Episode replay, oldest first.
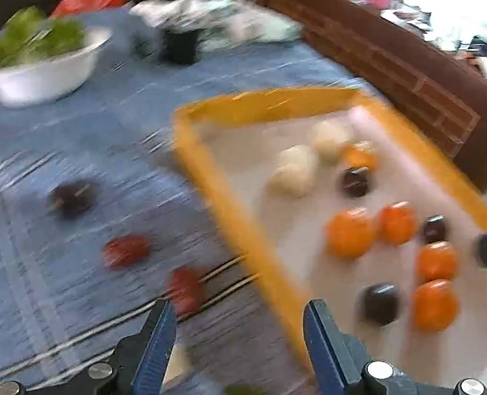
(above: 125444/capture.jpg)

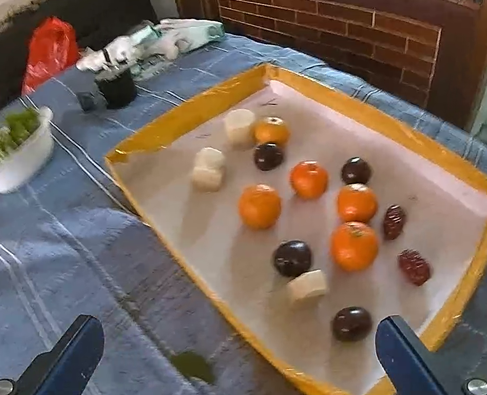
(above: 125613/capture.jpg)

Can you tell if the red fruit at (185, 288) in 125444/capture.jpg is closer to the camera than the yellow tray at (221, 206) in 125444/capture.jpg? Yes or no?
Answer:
yes
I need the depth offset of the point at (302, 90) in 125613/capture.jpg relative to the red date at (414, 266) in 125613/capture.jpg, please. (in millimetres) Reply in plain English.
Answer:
Around 155 mm, I think.
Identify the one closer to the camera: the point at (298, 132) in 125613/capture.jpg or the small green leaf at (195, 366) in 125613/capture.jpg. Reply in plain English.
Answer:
The small green leaf at (195, 366) in 125613/capture.jpg is nearer the lens.
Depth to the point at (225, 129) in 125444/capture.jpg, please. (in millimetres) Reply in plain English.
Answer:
Roughly 294 mm from the viewpoint.
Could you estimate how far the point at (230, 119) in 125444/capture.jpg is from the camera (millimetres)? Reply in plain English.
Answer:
Depth: 292 mm.
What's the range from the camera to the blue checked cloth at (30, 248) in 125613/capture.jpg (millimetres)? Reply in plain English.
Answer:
That's 286 mm.
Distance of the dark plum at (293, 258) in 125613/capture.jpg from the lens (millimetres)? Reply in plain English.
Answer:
229 mm from the camera.
